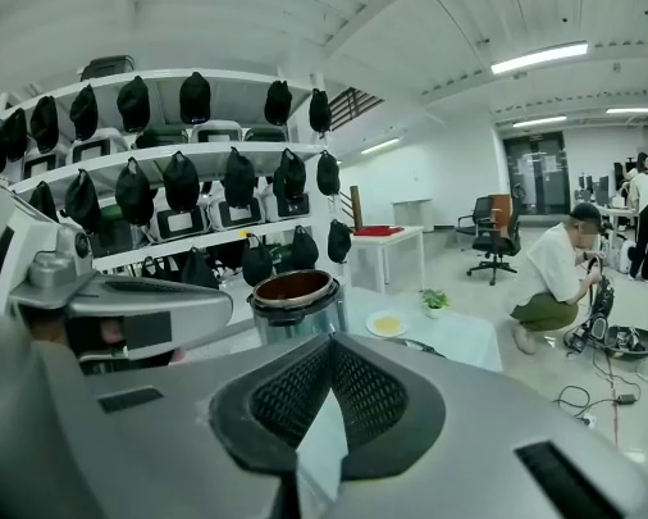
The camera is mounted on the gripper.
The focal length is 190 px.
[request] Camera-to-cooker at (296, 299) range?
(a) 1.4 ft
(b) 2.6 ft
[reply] a
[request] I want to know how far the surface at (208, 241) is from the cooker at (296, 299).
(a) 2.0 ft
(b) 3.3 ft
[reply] a
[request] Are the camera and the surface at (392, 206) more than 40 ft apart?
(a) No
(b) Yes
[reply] a
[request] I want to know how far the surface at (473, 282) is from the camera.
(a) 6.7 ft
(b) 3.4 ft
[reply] a
